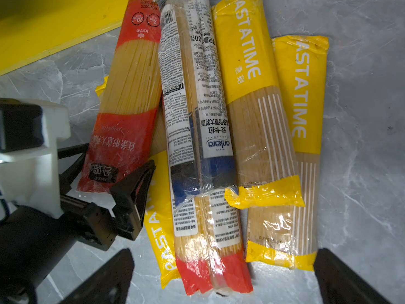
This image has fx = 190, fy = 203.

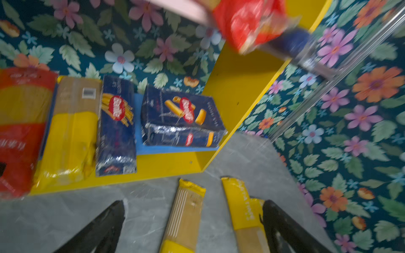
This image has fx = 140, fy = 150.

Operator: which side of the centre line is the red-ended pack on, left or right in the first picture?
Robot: left
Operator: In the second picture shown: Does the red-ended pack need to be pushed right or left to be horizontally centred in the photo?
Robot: right
